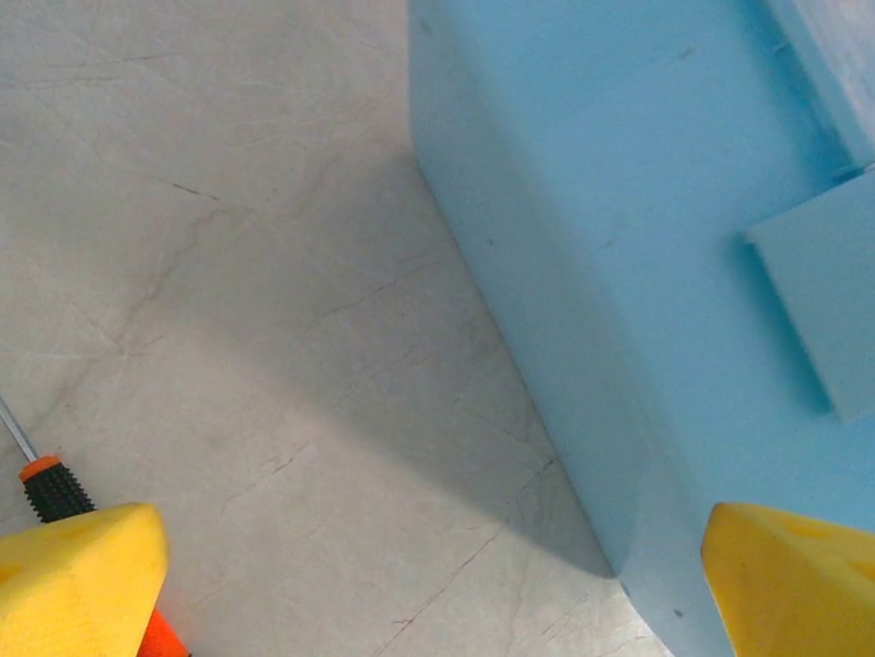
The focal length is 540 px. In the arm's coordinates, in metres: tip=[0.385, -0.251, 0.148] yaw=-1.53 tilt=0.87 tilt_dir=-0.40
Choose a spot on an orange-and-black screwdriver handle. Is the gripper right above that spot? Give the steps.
Orange-and-black screwdriver handle: at (52, 489)
Where the gripper would land: (282, 516)
Gap right in the picture ≈ -0.073 m
Gap up in the picture ≈ 0.009 m
Picture right, in the arm's axes = (cos(yaw), sin(yaw)) = (cos(-1.53), sin(-1.53)) = (0.041, -0.999)
Picture up, in the arm's axes = (-sin(yaw), cos(yaw)) = (0.999, 0.041)
Move = gap right × picture right + gap up × picture up = -0.073 × (0.041, -0.999) + 0.009 × (0.999, 0.041) = (0.006, 0.073) m
Target = tip + move = (0.385, -0.251) + (0.006, 0.073) = (0.391, -0.178) m
Length of the move = √(0.006² + 0.073²) = 0.073 m
Lined up (within 0.02 m)? 0.073 ≥ 0.02, so no
